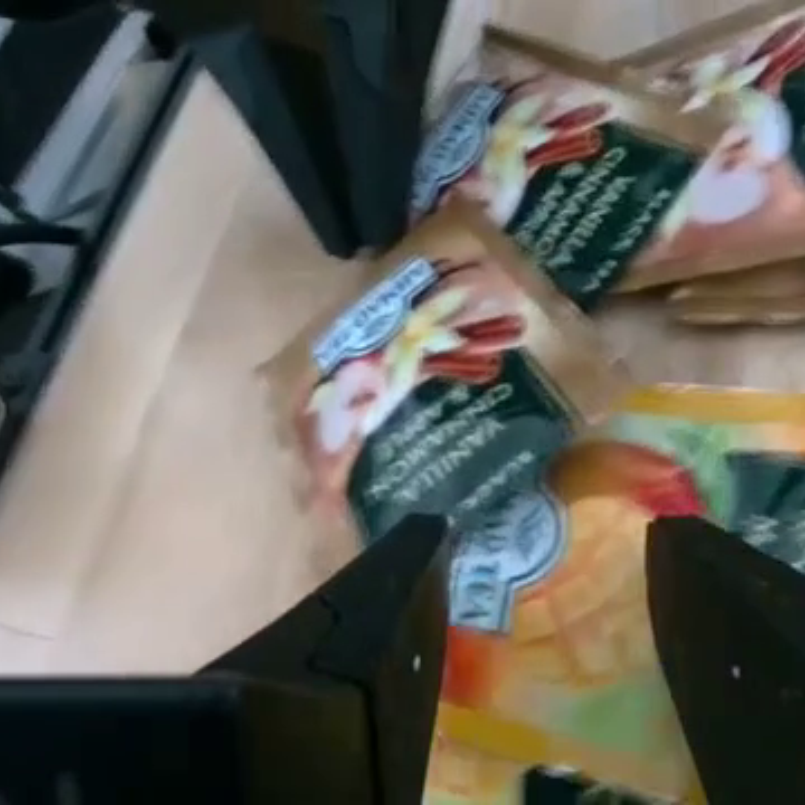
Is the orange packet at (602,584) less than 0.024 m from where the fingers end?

Yes.

